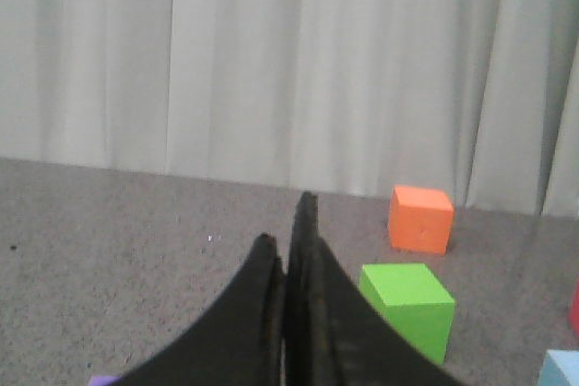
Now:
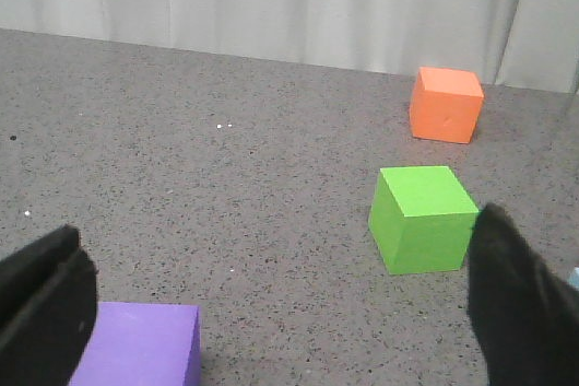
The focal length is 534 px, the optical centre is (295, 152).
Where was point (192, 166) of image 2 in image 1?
[184, 272]
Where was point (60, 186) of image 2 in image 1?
[56, 289]
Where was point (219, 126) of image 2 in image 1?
[209, 238]
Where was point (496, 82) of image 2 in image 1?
[466, 204]
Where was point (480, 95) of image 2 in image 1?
[450, 209]
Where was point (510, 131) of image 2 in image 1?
[482, 245]
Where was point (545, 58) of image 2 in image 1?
[507, 182]
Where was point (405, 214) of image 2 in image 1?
[387, 304]
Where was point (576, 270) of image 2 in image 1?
[548, 352]
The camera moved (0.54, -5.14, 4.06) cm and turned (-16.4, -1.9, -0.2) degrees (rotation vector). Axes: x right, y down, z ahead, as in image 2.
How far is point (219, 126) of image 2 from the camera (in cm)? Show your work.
In image 1: (209, 238)
Lens distortion: small
Without the rotation = (209, 238) rotated by (16.4, 1.9, 0.2) degrees = (228, 84)
Parallax in y = 84 - 126 = -42 px
Pixels from centre = 84 - 152 = -68 px
Depth = (focal length * move down - pixels from centre * move ahead) / parallax = (534 * (-5.14) - (-68) * 4.06) / (-42) = (-2744.76 - (-276.08)) / (-42) = -2468.68 / (-42) = 58.8 cm
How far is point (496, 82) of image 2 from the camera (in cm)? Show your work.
In image 1: (466, 204)
Lens distortion: small
Without the rotation = (466, 204) rotated by (16.4, 1.9, 0.2) degrees = (488, 50)
Parallax in y = 50 - 82 = -32 px
Pixels from centre = 50 - 152 = -102 px
Depth = (focal length * move down - pixels from centre * move ahead) / parallax = (534 * (-5.14) - (-102) * 4.06) / (-32) = (-2744.76 - (-414.12)) / (-32) = -2330.64 / (-32) = 72.8 cm
